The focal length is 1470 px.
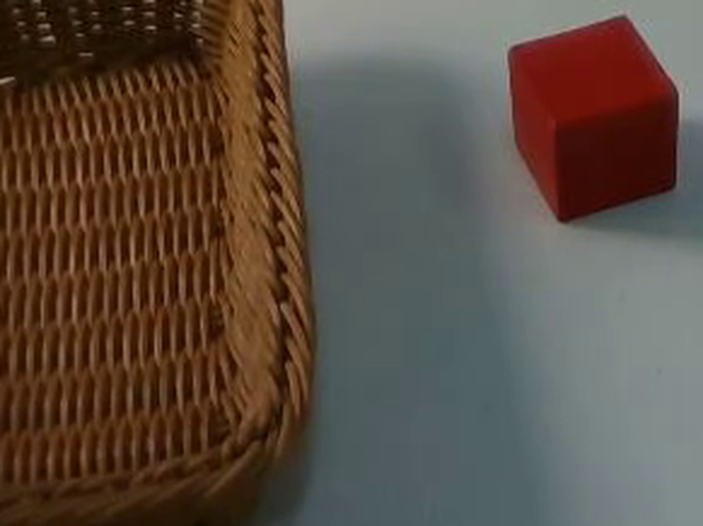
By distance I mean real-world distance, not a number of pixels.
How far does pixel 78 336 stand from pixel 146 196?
7.2 centimetres

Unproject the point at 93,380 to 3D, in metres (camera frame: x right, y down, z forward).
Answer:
(-0.087, 0.040, 0.514)

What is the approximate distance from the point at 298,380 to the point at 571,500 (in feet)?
0.317

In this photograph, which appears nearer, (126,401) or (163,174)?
(126,401)

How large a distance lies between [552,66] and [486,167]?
0.057 metres

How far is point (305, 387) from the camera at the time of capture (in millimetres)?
448

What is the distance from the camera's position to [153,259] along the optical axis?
1.810ft

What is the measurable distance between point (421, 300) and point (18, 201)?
0.533 feet

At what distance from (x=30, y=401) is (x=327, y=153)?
0.530ft

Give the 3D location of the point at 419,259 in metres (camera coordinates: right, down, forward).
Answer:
(0.025, -0.001, 0.551)

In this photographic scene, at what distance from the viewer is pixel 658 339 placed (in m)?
0.507

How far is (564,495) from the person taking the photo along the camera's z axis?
1.529 feet

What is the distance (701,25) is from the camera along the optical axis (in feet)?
2.059

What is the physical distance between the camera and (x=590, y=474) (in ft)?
1.544

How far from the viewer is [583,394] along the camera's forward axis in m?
0.494

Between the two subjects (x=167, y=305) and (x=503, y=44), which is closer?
(x=167, y=305)

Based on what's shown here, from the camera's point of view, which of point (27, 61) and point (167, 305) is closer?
point (167, 305)

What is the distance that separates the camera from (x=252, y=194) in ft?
1.701

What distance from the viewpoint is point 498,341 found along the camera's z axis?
0.517m

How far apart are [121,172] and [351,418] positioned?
5.96 inches

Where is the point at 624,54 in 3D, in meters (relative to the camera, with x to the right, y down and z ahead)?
(0.100, -0.077, 0.540)
